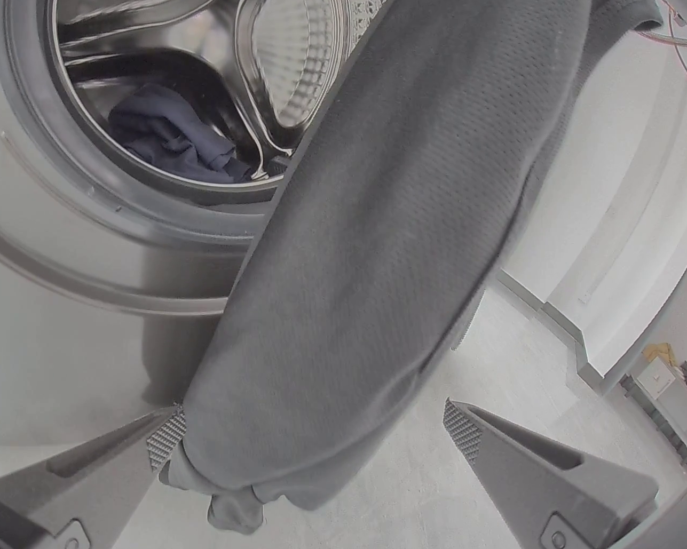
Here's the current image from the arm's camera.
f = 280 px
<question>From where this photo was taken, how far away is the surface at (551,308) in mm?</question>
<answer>2052mm</answer>
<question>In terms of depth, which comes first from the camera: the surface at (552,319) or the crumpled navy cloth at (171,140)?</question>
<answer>The crumpled navy cloth at (171,140)</answer>
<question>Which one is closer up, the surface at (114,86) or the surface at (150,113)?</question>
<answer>The surface at (150,113)</answer>
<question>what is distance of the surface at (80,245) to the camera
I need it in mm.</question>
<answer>129mm</answer>
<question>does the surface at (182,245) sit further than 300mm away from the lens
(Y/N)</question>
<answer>N</answer>
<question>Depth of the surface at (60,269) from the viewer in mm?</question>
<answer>124mm</answer>
